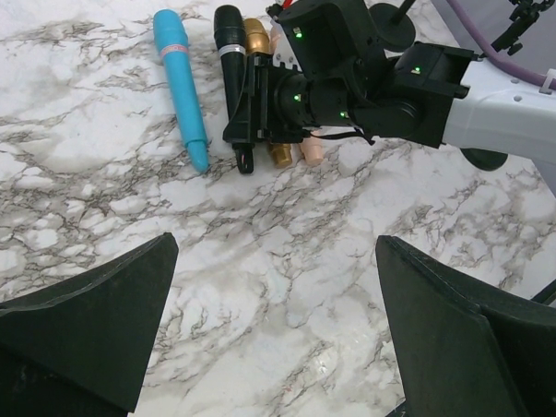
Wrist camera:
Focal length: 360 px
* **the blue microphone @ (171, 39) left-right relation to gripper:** left
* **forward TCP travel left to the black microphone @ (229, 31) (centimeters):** 41.5
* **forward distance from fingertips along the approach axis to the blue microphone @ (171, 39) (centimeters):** 39.6
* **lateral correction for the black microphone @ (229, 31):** left
